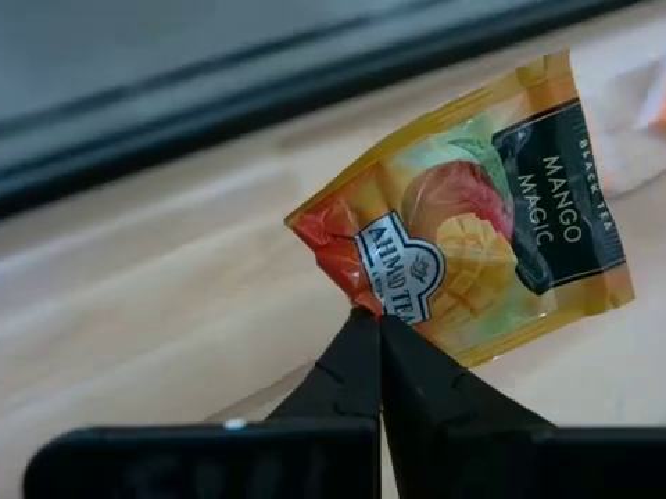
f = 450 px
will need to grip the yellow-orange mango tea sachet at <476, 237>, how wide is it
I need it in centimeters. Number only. 7.4
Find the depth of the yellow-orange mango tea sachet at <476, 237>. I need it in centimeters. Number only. 11.6
